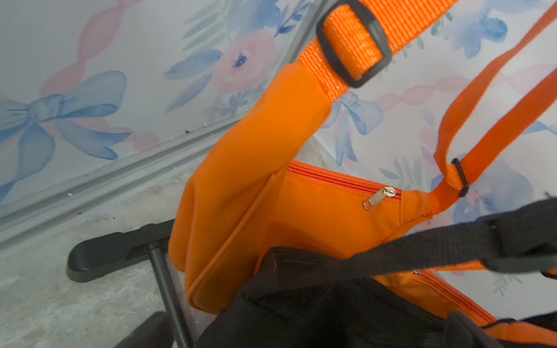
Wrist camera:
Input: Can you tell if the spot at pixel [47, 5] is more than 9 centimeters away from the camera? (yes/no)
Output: Yes.
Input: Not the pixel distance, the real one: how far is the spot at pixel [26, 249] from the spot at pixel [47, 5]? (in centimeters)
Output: 20.0 centimeters.
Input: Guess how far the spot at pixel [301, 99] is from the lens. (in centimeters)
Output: 10.7 centimeters.
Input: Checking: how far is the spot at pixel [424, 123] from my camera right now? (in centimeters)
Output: 46.2 centimeters.
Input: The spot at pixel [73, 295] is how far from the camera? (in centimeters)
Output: 28.1 centimeters.
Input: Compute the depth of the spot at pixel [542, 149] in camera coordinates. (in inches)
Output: 14.9 inches.
